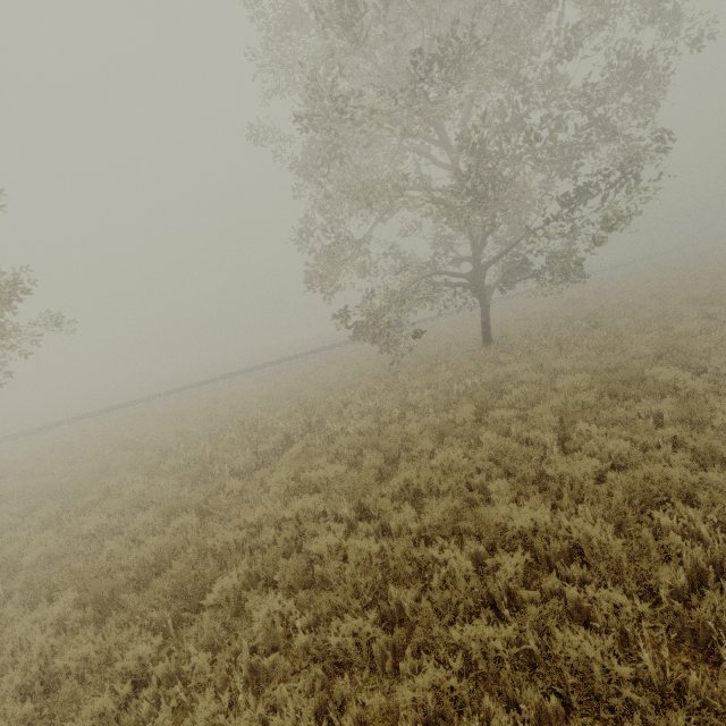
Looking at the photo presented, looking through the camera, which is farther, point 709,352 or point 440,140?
point 440,140

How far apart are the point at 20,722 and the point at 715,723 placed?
6.03 m

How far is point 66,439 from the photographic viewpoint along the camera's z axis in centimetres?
1880

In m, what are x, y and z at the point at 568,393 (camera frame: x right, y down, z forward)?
(4.87, 0.71, 8.59)

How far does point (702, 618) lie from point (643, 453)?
11.8ft

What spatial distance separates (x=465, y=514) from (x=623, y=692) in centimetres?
287

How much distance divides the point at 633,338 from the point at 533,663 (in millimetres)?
12472

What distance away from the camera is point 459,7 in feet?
39.5

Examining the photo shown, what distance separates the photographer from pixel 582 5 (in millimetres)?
8594

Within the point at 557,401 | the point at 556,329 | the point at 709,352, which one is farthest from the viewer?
the point at 556,329

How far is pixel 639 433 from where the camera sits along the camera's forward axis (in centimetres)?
642

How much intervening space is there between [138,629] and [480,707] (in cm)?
414

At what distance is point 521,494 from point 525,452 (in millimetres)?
930

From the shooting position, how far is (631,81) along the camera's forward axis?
1227cm

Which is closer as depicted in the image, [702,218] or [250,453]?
[250,453]

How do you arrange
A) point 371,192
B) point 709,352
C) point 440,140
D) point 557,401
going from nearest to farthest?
1. point 557,401
2. point 709,352
3. point 371,192
4. point 440,140

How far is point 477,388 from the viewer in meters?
10.8

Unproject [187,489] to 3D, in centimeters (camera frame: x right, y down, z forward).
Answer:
(-426, 307, 882)

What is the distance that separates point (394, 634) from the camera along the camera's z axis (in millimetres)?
3816

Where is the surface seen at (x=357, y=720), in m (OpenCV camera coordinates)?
(-0.05, 3.31, 3.36)

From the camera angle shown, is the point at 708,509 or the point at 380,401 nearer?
the point at 708,509

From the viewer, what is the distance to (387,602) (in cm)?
457

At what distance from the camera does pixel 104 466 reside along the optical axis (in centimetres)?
1268
